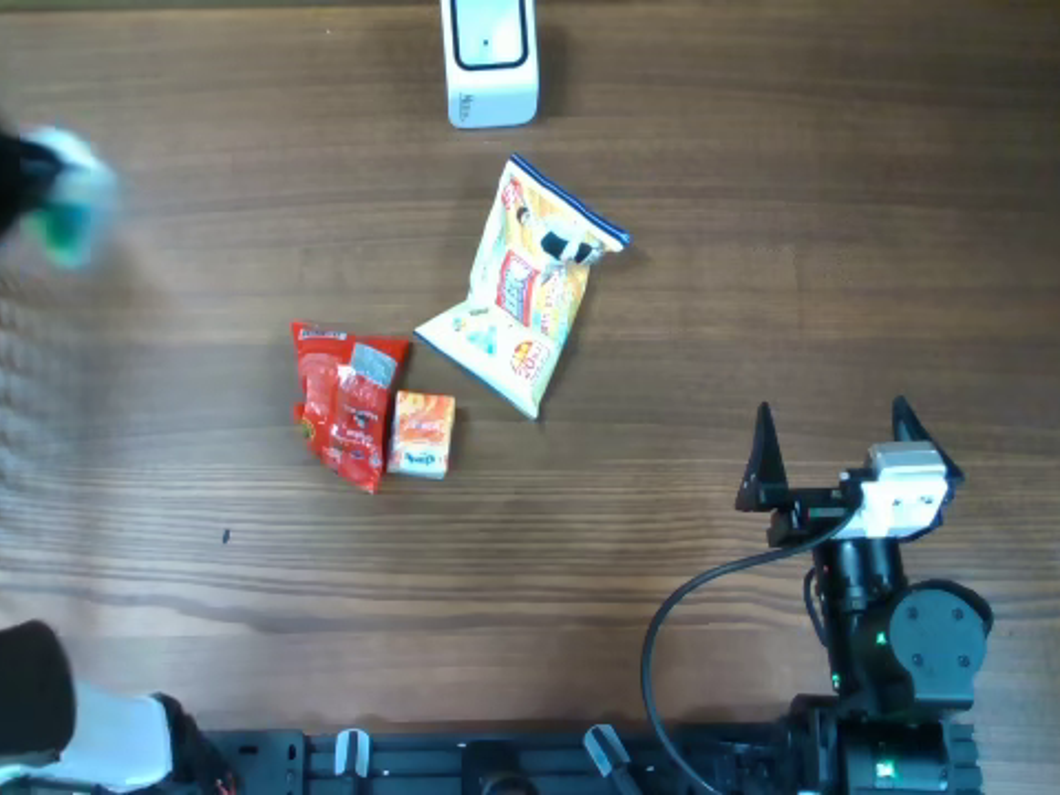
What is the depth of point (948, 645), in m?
0.583
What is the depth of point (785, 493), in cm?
68.5
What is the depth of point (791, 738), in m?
0.700
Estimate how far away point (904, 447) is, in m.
0.738
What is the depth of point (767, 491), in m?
0.687
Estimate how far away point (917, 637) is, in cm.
58.5
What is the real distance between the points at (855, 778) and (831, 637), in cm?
9.2
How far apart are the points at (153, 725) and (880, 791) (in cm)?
46.6
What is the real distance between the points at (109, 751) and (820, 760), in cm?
43.9
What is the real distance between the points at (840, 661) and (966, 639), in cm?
9.8
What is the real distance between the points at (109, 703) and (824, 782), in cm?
45.1
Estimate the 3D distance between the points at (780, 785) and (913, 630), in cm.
20.7
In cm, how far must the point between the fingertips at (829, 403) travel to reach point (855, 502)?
9.1
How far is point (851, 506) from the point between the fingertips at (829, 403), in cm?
9.4
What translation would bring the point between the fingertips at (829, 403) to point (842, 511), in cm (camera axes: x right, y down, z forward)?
-1.5, 7.3, -6.4
